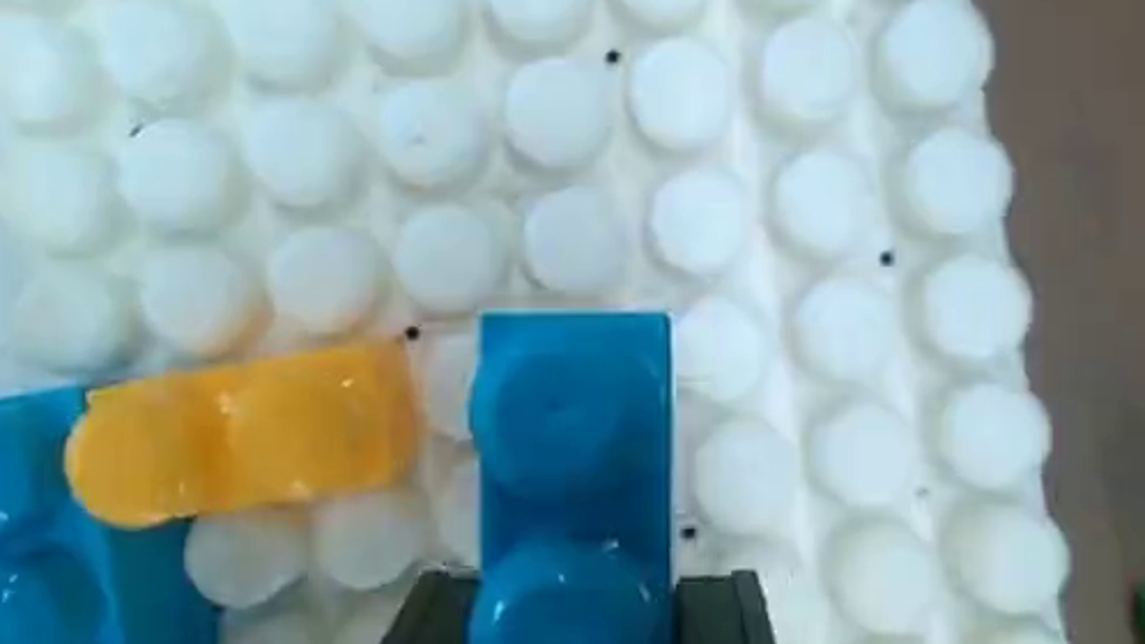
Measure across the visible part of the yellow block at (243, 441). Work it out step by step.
Physical size ≈ 3.1 cm
Edge pixels: (231, 364), (255, 509)
Size in the image = √((255 - 231)² + (509 - 364)²) = 147 px
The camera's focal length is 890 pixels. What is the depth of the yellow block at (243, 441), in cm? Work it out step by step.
Depth = focal length · physical size / size in the image = 890 · 3.1 / 147 = 18.8 cm
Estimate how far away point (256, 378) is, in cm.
18.2
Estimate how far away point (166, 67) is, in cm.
21.6
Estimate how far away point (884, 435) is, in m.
0.22
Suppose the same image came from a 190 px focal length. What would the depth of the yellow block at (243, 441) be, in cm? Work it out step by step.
Depth = focal length · physical size / size in the image = 190 · 3.1 / 147 = 4.0 cm
